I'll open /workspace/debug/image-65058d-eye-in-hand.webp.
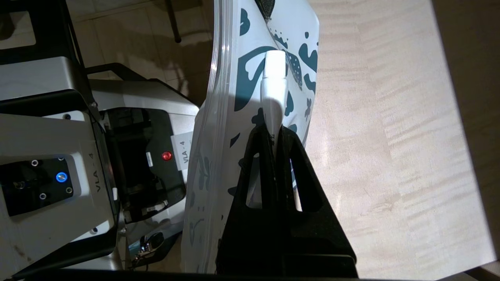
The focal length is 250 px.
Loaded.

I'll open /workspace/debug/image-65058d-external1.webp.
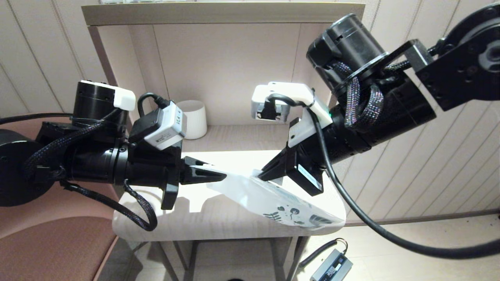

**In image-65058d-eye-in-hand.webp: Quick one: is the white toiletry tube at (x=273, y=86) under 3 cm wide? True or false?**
True.

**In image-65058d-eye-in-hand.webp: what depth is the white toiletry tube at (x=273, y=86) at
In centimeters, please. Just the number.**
10.8

